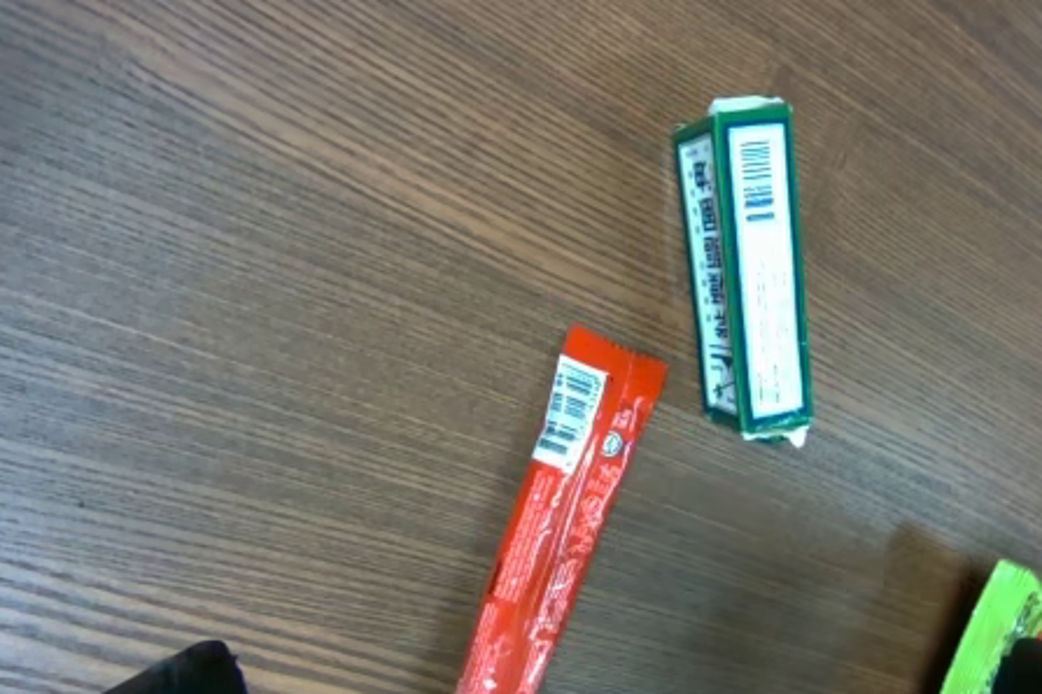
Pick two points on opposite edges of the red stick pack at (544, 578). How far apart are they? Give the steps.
Real size ≈ 2.7 cm
Endpoints: (497, 561), (576, 590)
Size in pixels = √((576 − 497)² + (590 − 561)²) = 84 px
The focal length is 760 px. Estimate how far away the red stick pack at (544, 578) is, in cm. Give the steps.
Depth = focal length × real size ÷ size in pixels = 760 × 2.7 ÷ 84 = 24.4 cm
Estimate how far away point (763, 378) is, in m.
0.226
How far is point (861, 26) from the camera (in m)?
0.256
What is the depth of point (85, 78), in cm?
18.0
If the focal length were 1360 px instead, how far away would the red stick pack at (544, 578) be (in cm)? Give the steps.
Depth = focal length × real size ÷ size in pixels = 1360 × 2.7 ÷ 84 = 43.7 cm
